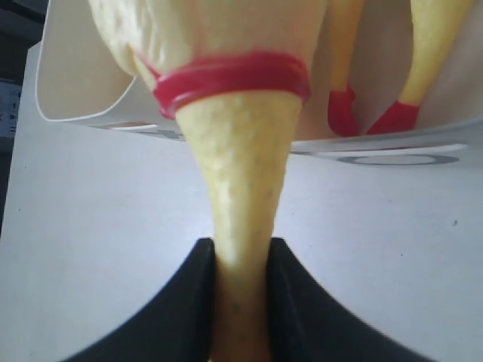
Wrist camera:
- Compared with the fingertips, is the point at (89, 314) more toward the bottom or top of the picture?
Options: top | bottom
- bottom
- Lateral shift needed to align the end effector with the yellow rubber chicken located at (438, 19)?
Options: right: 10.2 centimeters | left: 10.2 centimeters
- right: 10.2 centimeters
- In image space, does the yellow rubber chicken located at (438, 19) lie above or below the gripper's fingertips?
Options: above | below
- above
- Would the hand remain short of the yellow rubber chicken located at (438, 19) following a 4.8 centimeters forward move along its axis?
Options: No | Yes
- Yes
